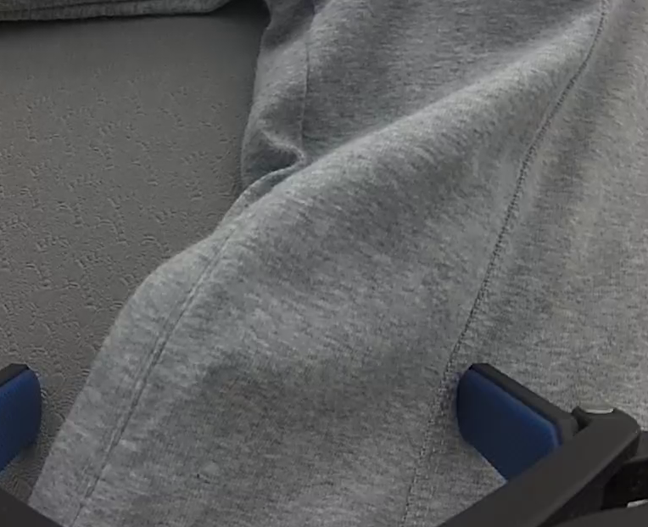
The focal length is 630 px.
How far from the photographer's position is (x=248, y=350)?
0.395ft

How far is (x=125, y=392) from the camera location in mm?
118

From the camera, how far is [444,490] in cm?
13.9

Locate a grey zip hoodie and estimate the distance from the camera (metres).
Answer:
(548, 81), 0.148 metres

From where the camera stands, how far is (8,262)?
0.158 m

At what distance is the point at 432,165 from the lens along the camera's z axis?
0.135m

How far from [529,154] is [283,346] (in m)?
0.084

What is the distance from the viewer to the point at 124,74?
0.186m

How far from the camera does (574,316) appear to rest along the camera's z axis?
0.157 metres

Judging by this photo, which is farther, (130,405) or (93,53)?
(93,53)

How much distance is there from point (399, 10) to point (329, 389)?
0.369 ft

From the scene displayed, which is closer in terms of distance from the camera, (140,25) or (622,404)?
(622,404)

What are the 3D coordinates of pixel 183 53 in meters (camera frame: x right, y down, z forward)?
(-0.044, -0.067, 0.191)

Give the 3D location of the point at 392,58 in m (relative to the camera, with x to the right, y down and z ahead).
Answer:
(0.020, -0.058, 0.172)

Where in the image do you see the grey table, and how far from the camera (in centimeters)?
(13, 182), 16.7 centimeters

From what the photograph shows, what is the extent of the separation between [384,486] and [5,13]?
0.186m

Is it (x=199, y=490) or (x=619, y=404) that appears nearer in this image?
(x=199, y=490)

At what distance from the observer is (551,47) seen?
15.2cm

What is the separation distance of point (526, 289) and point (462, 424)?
0.128ft
